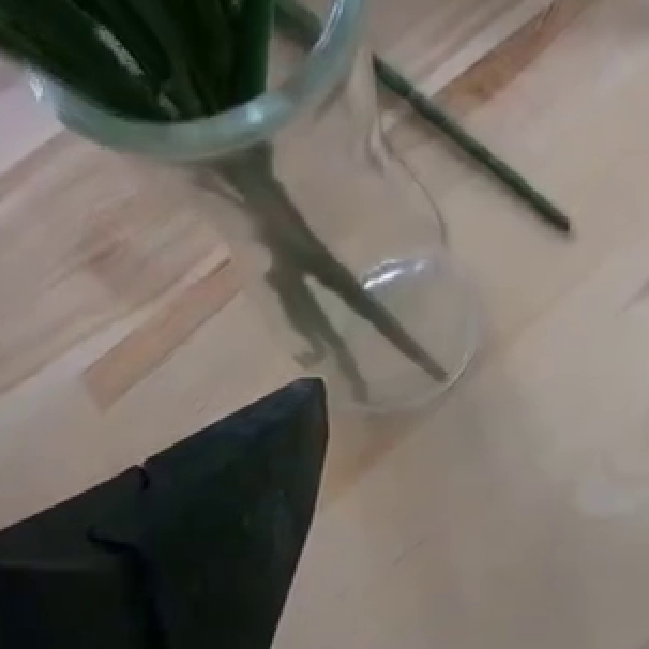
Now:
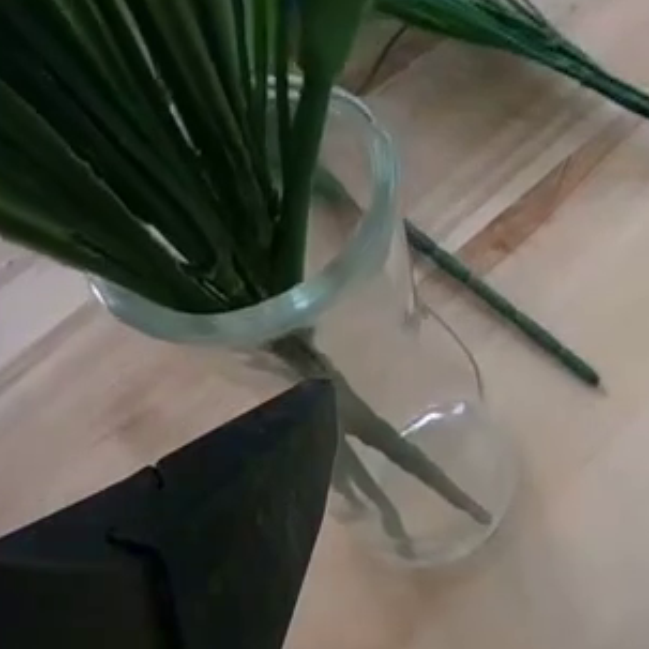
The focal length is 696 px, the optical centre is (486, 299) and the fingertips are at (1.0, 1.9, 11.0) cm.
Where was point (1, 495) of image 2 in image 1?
out of view
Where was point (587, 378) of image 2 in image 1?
[558, 222]
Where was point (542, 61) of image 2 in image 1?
out of view
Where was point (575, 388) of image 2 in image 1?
[545, 232]
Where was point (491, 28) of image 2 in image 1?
out of view
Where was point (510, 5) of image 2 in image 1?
out of view
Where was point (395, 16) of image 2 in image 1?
out of view
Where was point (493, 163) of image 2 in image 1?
[476, 6]
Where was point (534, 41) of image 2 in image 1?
out of view
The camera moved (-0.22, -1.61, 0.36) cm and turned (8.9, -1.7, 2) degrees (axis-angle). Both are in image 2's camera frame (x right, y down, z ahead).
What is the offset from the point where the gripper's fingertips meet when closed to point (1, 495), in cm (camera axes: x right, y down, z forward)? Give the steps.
In image 1: out of view, so can't triangulate
Depth ≈ 23.2 cm
Right of the camera ≈ -16.4 cm
Down from the camera ≈ 6.6 cm
Offset = (right, down, depth) - fingertips = (-16.4, 6.6, 23.2) - (1.0, 1.9, 11.0) = (-17.4, 4.7, 12.2) cm
Between the fingers? no
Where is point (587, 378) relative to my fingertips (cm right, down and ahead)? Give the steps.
In image 1: (558, 222)
Lens distortion: small
With the camera's turn undone = (558, 222) rotated by (-8.9, 1.7, -2) degrees = (578, 328)
Parallax in y = 328 - 378 = -50 px
Pixels from centre = 328 - 299 = 29 px
Depth = (focal length · move down - pixels from centre · move ahead) / parallax = (696 · (-1.61) - 29 · 0.36) / (-50) = (-1120.56 - 10.44) / (-50) = -1131 / (-50) = 22.6 cm
Right of the camera = (x - centre x) · depth / focal length = (587 - 486) · 22.6 / 696 = 3.3 cm
Down from the camera = (y - centre y) · depth / focal length = (378 - 299) · 22.6 / 696 = 2.6 cm
Offset = (right, down, depth) - fingertips = (3.3, 2.6, 22.6) - (1.0, 1.9, 11.0) = (2.3, 0.7, 11.6) cm
Between the fingers? no
